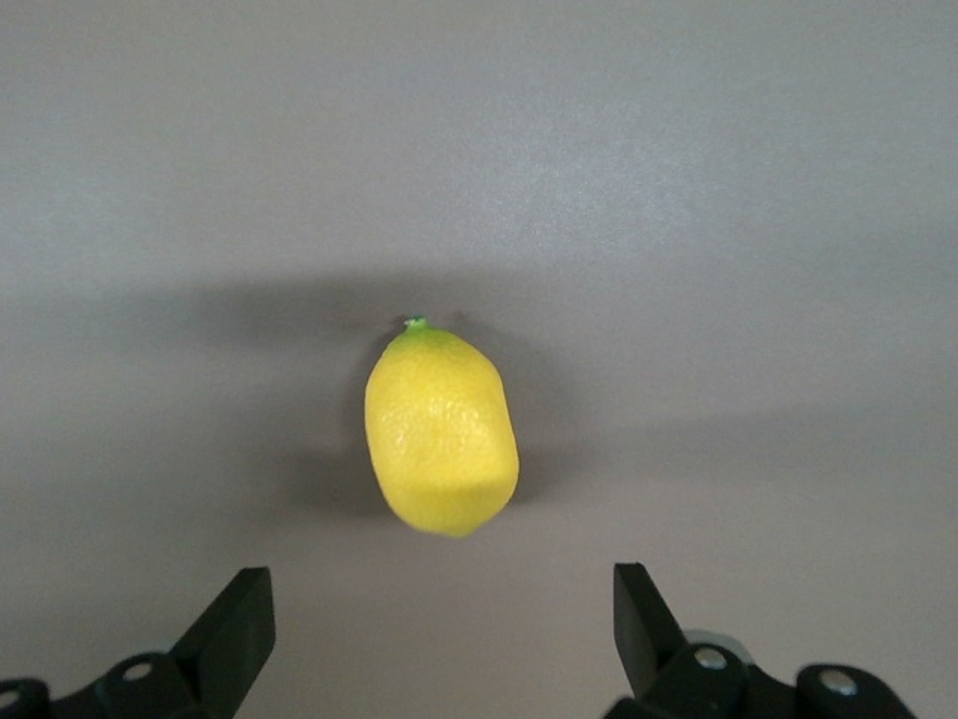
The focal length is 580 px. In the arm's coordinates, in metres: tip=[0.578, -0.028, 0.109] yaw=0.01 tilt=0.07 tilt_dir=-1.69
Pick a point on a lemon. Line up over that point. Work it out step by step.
Lemon: pixel (442, 432)
Where the gripper would land: (454, 489)
Offset right in the image ~ -0.004 m
Offset up in the image ~ 0.023 m
Image right, in the arm's axes = (cos(yaw), sin(yaw)) = (cos(0.01), sin(0.01)) = (1.000, 0.010)
Image up, in the arm's axes = (-sin(yaw), cos(yaw)) = (-0.010, 1.000)
Move = offset right * image right + offset up * image up = -0.004 * (1.000, 0.010) + 0.023 * (-0.010, 1.000) = (-0.004, 0.023) m
Target = tip + move = (0.578, -0.028) + (-0.004, 0.023) = (0.574, -0.005) m
Length of the move = sqrt((-0.004)**2 + 0.023**2) = 0.023 m
Lined up before moving (within 0.02 m)? 0.023 >= 0.02, so no
